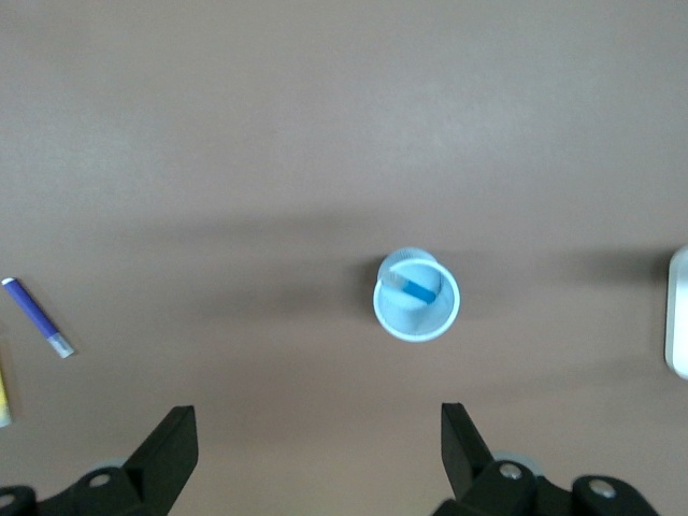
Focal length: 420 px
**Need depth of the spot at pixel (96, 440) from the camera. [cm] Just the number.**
61.9

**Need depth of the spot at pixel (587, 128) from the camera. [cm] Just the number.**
48.2

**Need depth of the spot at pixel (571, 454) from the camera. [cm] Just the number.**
57.0

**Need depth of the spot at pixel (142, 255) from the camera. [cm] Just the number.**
55.2

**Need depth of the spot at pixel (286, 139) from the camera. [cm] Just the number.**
50.8

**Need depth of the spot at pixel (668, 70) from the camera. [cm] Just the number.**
46.4

